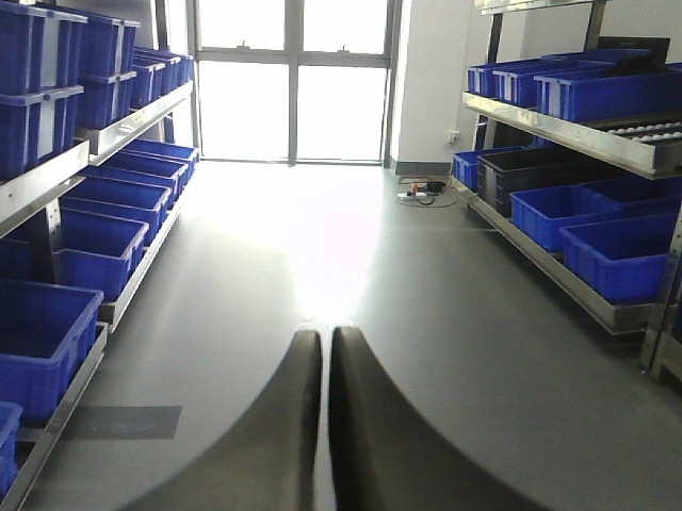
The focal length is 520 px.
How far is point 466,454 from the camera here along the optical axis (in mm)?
1416

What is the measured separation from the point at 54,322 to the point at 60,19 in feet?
2.647

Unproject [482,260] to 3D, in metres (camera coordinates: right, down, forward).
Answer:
(0.761, 0.141, 2.651)

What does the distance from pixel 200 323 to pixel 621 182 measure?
1.935 metres

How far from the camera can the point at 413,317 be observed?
2.110m

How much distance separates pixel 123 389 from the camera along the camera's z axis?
1.578 meters

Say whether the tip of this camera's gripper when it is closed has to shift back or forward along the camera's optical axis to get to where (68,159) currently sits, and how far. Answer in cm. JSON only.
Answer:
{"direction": "forward", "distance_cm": 112.5}

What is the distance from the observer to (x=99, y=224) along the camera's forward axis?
75.65 inches

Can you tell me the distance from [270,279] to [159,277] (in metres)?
0.482

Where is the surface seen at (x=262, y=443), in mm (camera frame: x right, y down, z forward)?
(-9, 29, 73)

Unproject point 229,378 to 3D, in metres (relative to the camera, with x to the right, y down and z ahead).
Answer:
(-0.314, 0.458, 1.655)

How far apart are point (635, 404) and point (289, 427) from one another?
1.881 metres

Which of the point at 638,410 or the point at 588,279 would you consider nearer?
the point at 638,410

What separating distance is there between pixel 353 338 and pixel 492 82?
2.973 meters

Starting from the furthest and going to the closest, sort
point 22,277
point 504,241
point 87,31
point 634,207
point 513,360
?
point 504,241
point 634,207
point 513,360
point 22,277
point 87,31

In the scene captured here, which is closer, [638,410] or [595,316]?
[638,410]

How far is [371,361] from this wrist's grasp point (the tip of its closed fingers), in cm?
2.2

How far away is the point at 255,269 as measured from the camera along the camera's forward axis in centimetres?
247.9

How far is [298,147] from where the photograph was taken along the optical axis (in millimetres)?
4664

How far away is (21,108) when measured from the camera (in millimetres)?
979

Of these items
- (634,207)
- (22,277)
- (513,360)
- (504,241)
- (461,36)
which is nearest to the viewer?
(22,277)

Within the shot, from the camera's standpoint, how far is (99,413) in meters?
1.477

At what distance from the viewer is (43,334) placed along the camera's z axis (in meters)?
1.465

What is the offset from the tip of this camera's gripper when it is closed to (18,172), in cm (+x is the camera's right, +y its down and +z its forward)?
(-59.9, -14.4, 90.2)

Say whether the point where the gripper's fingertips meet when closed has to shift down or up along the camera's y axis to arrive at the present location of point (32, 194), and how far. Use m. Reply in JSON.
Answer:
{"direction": "up", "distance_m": 0.107}

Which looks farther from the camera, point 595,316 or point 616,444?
point 595,316

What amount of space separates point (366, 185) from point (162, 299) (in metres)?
2.197
